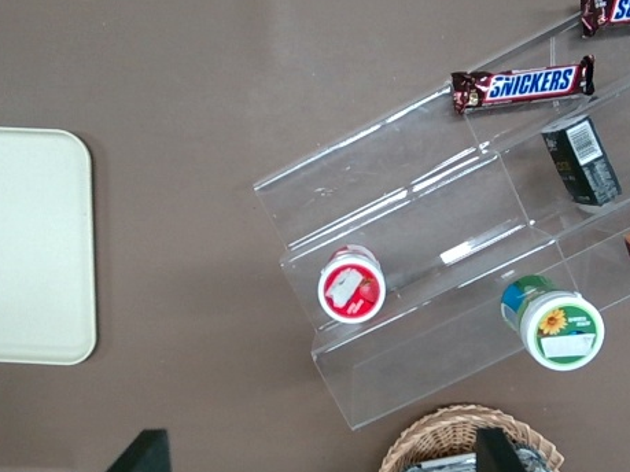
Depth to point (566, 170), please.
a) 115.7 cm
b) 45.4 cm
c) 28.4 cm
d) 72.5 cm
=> b
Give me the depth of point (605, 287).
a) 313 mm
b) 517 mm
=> b
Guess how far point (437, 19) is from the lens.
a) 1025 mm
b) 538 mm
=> b
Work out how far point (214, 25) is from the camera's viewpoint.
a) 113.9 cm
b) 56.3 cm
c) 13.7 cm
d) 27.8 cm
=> b
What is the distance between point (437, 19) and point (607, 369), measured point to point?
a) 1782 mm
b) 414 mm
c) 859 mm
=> b
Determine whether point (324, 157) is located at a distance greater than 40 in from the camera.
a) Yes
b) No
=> b
